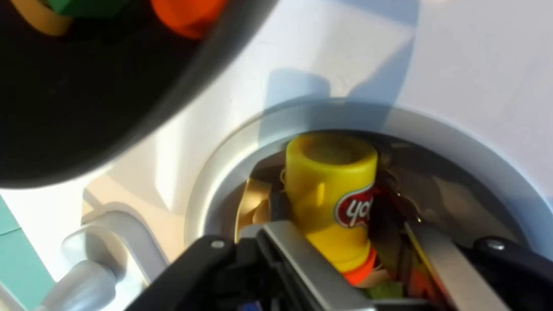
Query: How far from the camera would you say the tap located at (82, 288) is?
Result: Its depth is about 0.178 m.
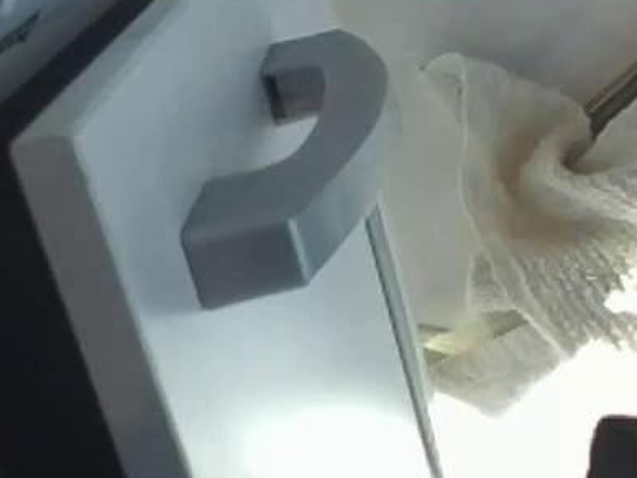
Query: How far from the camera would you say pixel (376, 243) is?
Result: Its depth is about 0.403 m.
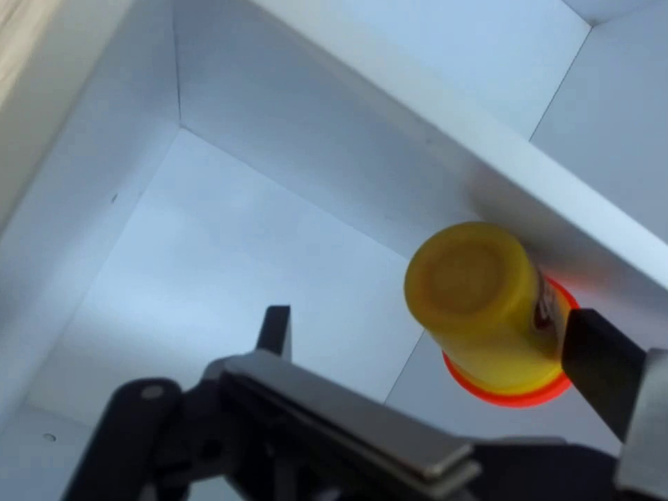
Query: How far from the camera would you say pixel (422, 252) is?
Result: Its depth is about 0.166 m.
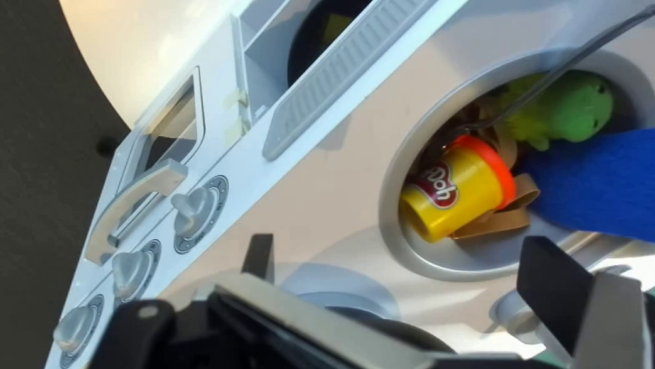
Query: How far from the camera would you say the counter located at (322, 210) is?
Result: Its depth is about 0.257 m.
